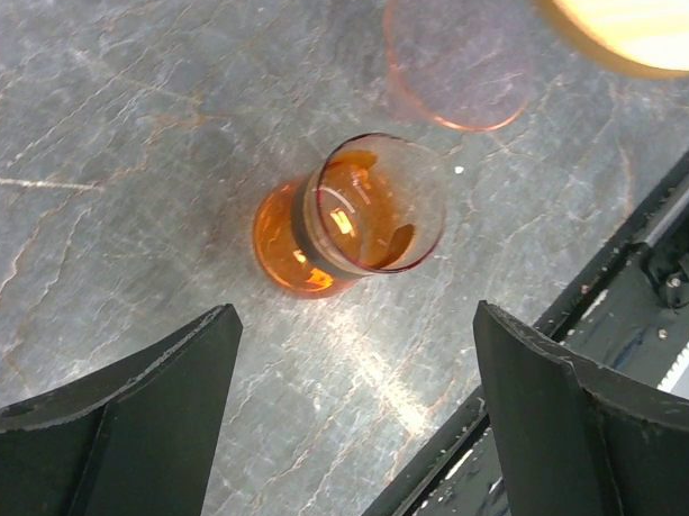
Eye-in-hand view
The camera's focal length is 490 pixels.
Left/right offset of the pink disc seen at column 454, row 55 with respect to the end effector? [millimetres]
87 mm to the right.
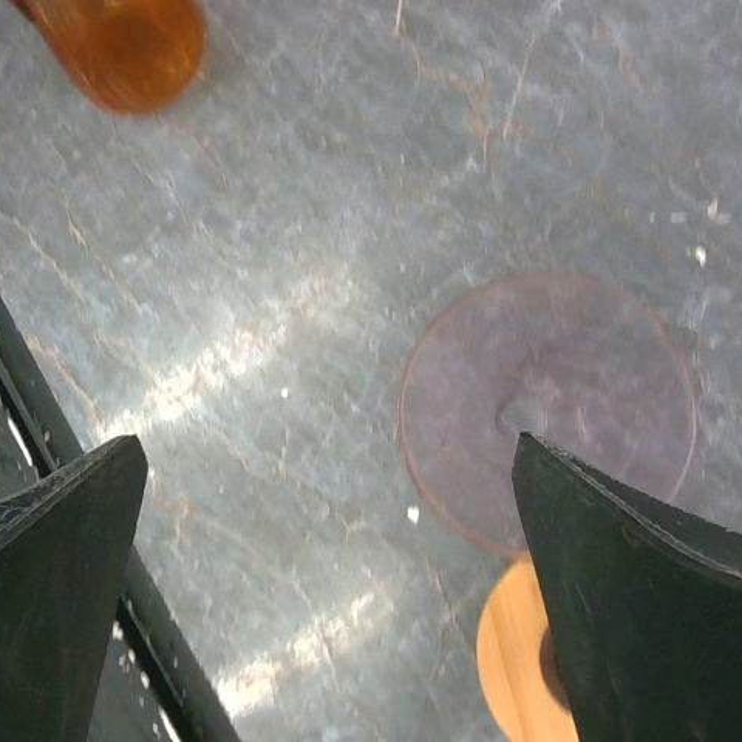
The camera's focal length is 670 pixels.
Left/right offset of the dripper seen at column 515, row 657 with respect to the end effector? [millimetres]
90 mm to the right.
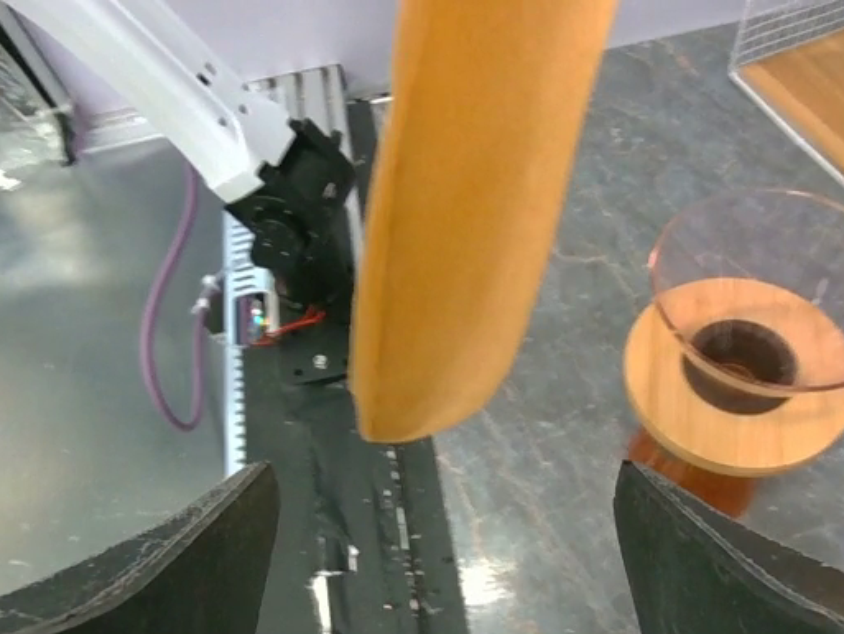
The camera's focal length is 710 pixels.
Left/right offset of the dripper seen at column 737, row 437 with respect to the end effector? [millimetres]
146 mm to the right.
